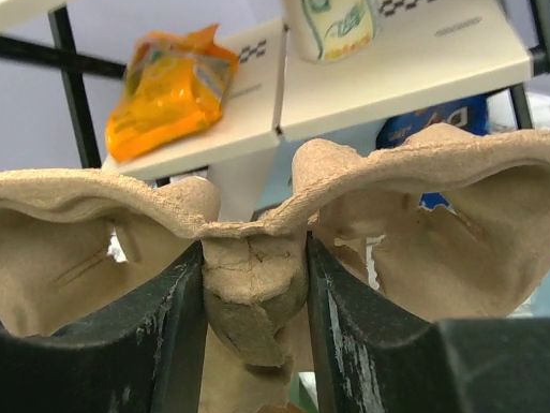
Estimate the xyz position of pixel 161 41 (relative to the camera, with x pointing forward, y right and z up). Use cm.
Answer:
(48.8, -13.4, 19.4)

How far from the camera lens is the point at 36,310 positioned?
14.6 centimetres

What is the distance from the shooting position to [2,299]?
138mm

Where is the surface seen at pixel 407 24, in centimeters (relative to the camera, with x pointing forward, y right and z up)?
(45.0, 14.5, 19.9)

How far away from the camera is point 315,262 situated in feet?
0.395

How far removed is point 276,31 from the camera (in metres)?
0.558

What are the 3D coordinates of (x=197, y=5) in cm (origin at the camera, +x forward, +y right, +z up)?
(81.0, -15.1, 39.3)

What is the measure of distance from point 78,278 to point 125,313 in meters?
0.086

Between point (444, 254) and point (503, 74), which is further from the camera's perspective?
point (503, 74)

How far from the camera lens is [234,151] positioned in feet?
1.460

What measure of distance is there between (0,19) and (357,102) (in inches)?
12.48

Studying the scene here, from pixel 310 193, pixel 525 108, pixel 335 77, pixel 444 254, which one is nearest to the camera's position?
pixel 310 193

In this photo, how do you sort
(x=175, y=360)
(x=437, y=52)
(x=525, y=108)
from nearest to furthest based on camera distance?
(x=175, y=360) → (x=437, y=52) → (x=525, y=108)

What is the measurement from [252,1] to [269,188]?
0.476 m

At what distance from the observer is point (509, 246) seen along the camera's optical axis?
147mm

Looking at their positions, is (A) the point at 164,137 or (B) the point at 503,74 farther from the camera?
(A) the point at 164,137

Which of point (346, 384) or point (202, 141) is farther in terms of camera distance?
point (202, 141)

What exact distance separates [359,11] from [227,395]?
1.317ft

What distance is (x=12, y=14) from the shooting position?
1.110 feet

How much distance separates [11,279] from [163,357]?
85mm

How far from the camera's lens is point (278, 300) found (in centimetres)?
12.1

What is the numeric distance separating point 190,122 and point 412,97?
22.4 centimetres

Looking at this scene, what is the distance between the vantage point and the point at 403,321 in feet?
0.258
